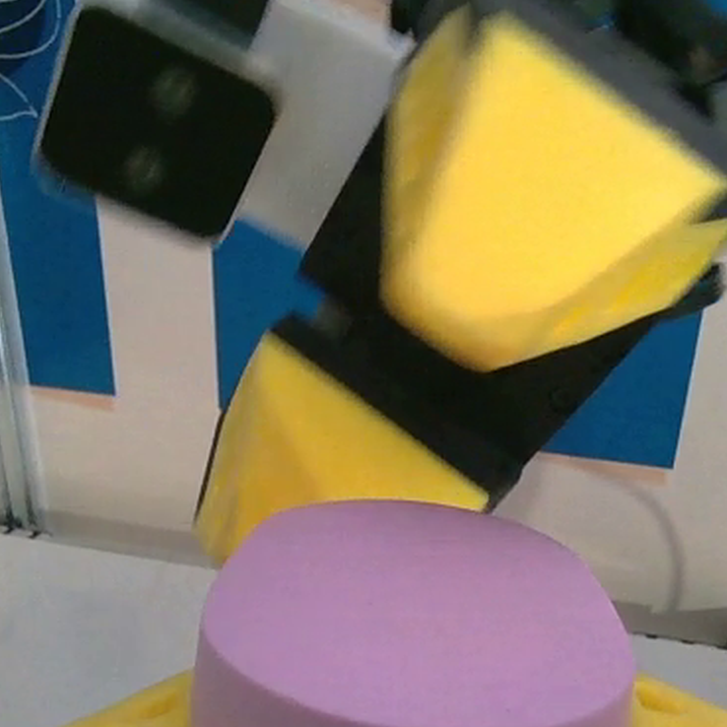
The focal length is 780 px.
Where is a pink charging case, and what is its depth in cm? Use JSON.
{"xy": [410, 700], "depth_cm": 5.9}
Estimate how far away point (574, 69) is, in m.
0.091
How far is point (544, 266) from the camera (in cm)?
8.4
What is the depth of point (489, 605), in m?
0.073
